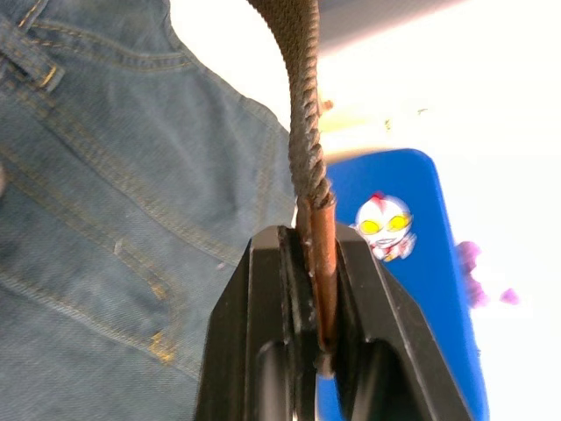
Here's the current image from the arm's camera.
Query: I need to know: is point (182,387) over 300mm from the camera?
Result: no
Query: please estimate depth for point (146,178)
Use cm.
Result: 20.8cm from the camera.
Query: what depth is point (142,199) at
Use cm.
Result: It's roughly 20.3cm from the lens.
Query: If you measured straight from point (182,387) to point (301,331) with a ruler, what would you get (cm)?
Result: roughly 17.6cm
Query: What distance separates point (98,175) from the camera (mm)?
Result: Somewhere near 180mm.
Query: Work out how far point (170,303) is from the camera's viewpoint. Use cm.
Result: Close to 20.6cm.
